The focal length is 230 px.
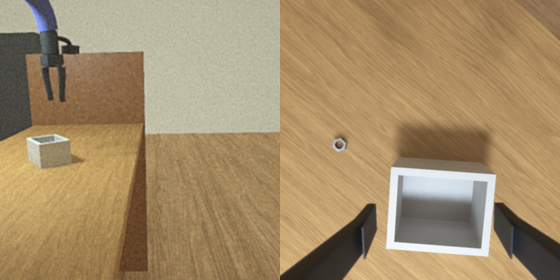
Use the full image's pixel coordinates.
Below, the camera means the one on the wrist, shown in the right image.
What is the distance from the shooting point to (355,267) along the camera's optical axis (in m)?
0.32

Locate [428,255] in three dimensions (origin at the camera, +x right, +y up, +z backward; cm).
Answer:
(1.2, -15.8, -31.7)

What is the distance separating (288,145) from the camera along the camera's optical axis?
30.9 centimetres

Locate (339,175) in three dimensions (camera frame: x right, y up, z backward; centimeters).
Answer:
(-10.8, -4.7, -31.1)

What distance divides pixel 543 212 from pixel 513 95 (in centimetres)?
16.2

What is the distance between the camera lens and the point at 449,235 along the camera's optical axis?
0.27 metres

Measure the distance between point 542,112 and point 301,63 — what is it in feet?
1.05

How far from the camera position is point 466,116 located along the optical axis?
0.983 feet

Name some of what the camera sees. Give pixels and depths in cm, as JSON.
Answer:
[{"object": "nut", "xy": [336, 146], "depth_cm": 30.3}, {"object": "bin", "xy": [440, 206], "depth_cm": 30.8}]

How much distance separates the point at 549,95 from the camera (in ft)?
0.97

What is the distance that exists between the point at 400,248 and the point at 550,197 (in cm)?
20.8

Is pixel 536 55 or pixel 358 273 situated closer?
pixel 536 55

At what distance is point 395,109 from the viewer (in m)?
0.30

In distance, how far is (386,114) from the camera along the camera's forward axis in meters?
0.30

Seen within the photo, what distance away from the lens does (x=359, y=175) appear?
1.018 ft

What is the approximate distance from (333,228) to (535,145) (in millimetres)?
294
